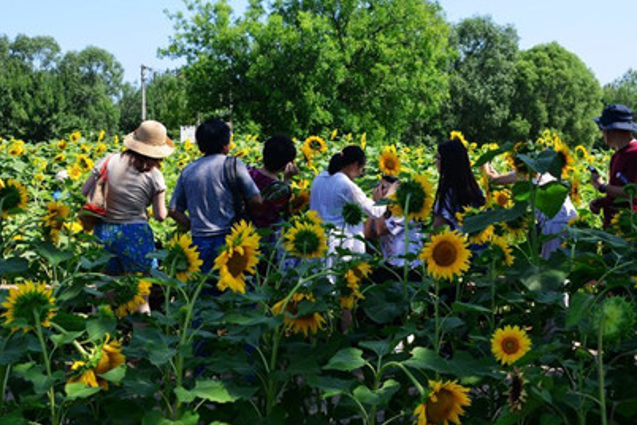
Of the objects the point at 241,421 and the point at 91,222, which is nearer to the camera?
the point at 241,421

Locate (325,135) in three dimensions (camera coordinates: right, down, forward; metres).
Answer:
(0.11, -1.14, 12.36)

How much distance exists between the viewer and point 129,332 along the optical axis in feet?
11.2

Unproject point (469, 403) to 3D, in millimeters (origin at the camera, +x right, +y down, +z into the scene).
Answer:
(408, 514, 2269)

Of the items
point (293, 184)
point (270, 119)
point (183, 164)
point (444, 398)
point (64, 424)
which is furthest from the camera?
point (270, 119)

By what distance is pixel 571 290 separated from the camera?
2.43m

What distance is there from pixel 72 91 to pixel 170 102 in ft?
99.5

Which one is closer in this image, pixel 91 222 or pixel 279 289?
pixel 279 289

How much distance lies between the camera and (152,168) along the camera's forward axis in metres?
4.82

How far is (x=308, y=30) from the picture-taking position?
30.1 metres

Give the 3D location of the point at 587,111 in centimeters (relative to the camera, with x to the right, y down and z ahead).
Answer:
(1948, -729, 5994)

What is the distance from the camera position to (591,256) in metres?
2.30

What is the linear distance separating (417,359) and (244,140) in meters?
9.96

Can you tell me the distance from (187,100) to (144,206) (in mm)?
29057

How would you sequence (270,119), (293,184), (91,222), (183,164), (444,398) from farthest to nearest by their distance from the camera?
1. (270,119)
2. (183,164)
3. (293,184)
4. (91,222)
5. (444,398)

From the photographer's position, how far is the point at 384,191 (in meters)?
4.85

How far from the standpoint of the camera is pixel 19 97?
62.7 meters

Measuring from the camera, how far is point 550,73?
5799 cm

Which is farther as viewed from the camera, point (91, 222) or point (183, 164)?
point (183, 164)

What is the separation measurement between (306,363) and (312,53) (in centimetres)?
2845

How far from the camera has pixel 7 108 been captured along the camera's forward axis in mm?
62256

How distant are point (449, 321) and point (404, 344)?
7.7 inches

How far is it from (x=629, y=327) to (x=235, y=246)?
1.14 meters
